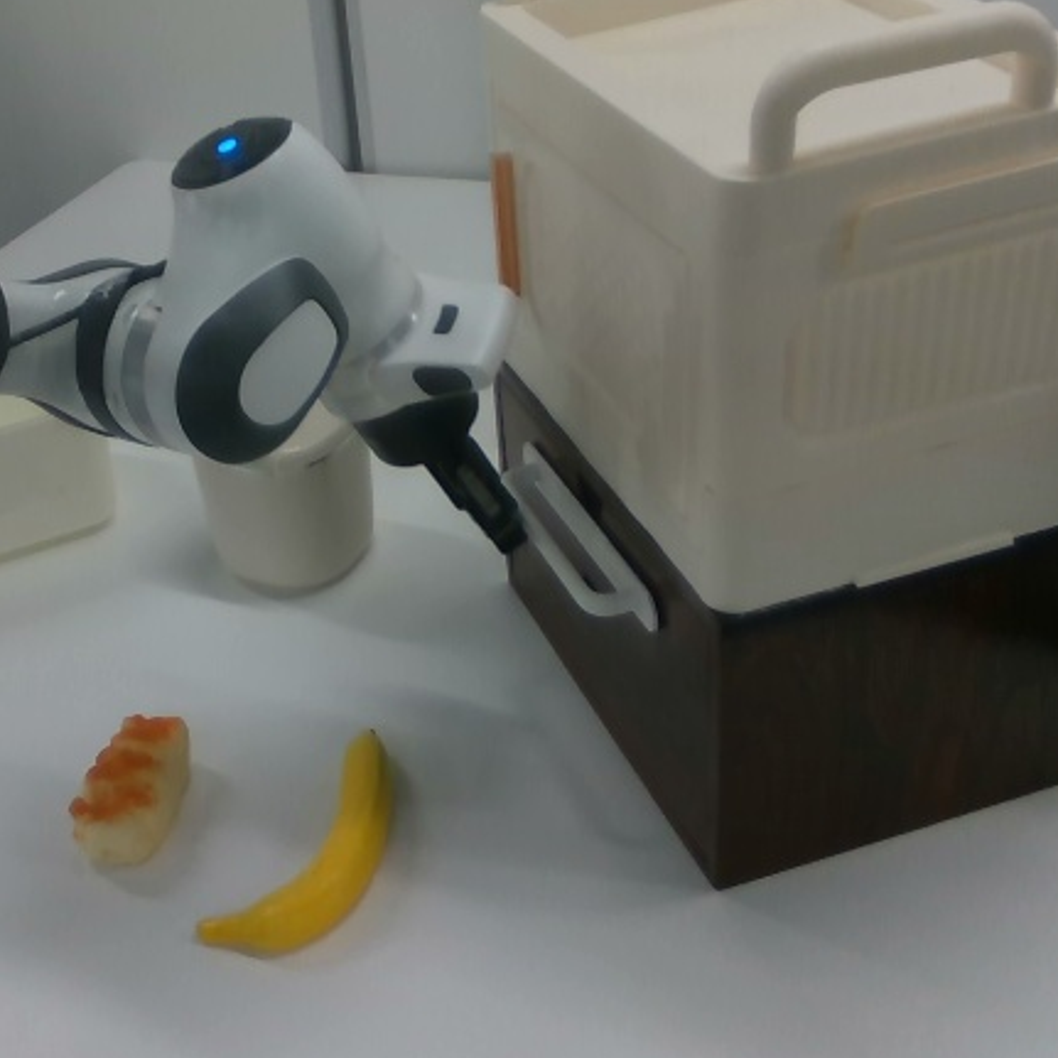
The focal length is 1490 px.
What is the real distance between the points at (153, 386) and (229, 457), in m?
0.054
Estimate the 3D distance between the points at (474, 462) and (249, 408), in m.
0.198
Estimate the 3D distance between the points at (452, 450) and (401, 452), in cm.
3.1
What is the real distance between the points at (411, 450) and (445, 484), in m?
0.053
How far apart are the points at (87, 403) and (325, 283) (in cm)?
14.6
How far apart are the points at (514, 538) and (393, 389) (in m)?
0.193
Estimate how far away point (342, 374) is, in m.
0.830
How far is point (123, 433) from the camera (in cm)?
80.7
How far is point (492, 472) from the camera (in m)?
0.935
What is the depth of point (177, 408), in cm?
74.5
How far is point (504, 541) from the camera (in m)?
0.976
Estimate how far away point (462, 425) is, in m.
0.884
